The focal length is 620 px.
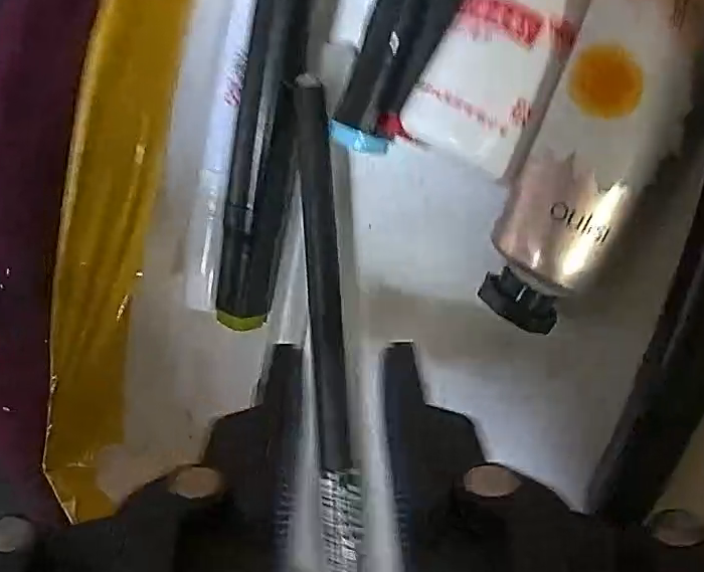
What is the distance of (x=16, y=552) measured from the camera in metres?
0.065

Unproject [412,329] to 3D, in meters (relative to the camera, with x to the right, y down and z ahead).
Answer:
(0.014, 0.010, 0.142)

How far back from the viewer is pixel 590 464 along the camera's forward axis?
0.119m

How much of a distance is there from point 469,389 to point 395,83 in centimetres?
6.9

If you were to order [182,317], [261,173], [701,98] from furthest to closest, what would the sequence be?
1. [182,317]
2. [261,173]
3. [701,98]

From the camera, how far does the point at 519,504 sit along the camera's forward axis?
0.077 meters

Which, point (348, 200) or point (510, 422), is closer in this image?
point (510, 422)

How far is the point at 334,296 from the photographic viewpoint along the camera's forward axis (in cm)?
14.5

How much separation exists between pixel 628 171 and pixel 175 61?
129 millimetres

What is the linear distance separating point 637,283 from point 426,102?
5.3 centimetres

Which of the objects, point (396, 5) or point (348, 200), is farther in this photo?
point (348, 200)

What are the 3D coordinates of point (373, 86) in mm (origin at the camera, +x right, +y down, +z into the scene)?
(5, -44, 132)

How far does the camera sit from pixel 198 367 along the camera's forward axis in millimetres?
181

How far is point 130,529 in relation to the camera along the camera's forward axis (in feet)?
0.233

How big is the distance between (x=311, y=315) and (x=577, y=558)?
0.298 feet

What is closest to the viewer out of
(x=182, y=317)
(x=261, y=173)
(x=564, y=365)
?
(x=564, y=365)

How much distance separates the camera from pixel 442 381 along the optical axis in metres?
0.138

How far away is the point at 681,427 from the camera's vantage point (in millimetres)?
95

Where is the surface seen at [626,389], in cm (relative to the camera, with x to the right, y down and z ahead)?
(5.4, 2.2, 11.4)

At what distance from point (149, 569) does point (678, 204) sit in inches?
4.11

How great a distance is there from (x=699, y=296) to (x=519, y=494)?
0.043m

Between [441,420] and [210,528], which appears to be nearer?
[210,528]

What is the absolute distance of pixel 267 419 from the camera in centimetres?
9.6
